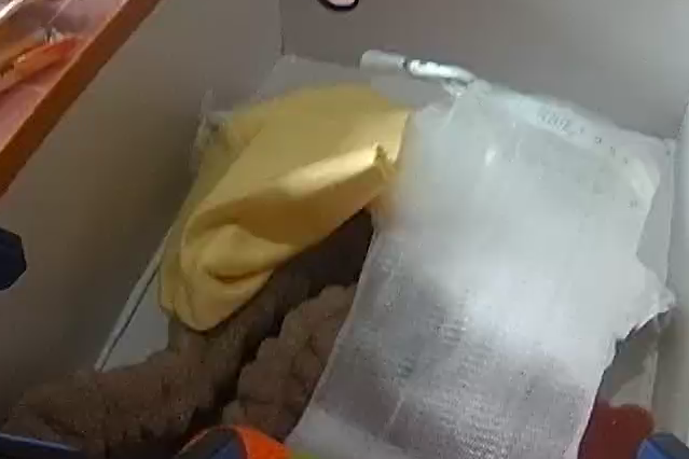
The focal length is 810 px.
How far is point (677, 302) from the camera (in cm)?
29.8
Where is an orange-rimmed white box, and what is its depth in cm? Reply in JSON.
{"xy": [512, 2], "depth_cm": 34.6}
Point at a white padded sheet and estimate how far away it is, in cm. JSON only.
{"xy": [500, 305], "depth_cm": 26.3}
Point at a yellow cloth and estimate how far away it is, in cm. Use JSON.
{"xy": [285, 197], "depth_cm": 25.3}
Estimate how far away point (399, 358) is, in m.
0.256
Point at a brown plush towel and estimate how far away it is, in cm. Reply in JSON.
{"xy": [243, 348], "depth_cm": 26.7}
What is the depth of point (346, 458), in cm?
24.2
